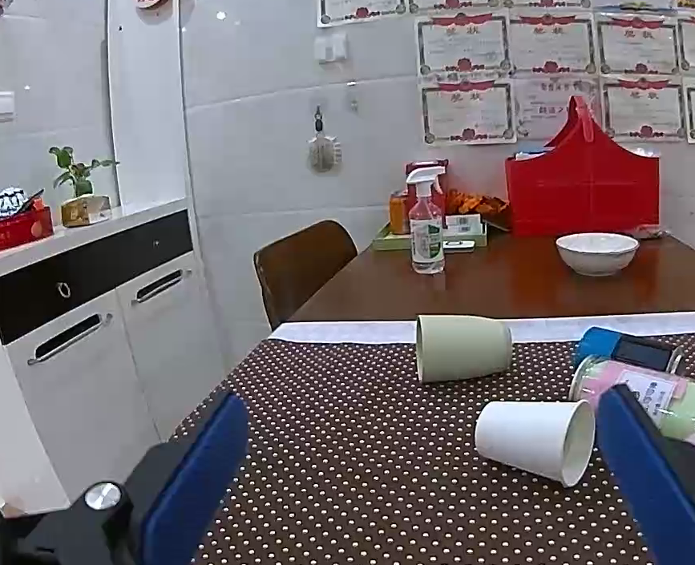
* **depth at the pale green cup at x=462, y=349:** 54.3 centimeters
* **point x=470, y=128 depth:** 138.3 centimeters
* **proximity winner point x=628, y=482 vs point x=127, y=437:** Point x=628, y=482
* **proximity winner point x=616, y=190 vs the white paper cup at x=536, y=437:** The white paper cup at x=536, y=437
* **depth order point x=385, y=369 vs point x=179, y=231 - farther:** Point x=179, y=231
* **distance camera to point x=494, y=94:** 133.4 centimeters
